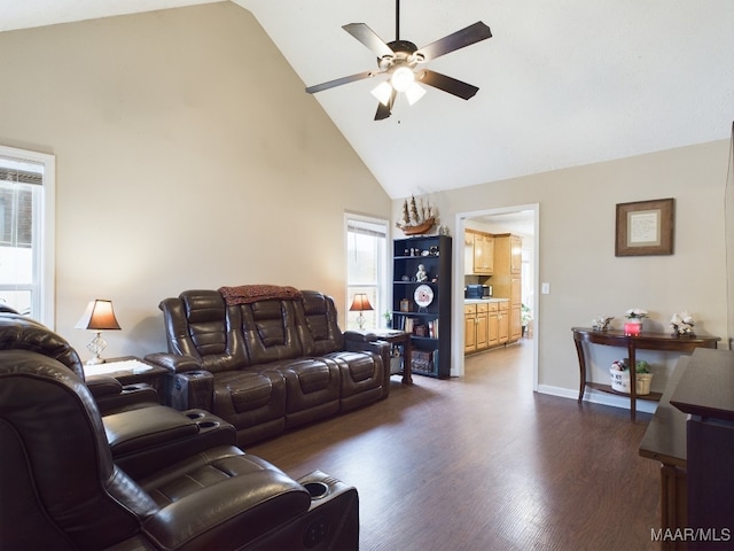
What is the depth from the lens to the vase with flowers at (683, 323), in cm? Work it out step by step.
Edge pixels: (669, 323), (695, 323)
Real size across the line of sight ≈ 22.8 cm
Apparent size = 695 - 669 = 26 px
Focal length ≈ 380 px
Distance = focal length * real size / apparent size = 380 * 22.8 / 26 = 333.2 cm
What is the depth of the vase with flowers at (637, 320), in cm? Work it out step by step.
Edge pixels: (635, 308), (635, 336)
Real size across the line of sight ≈ 26.5 cm
Apparent size = 336 - 308 = 28 px
Distance = focal length * real size / apparent size = 380 * 26.5 / 28 = 359.6 cm
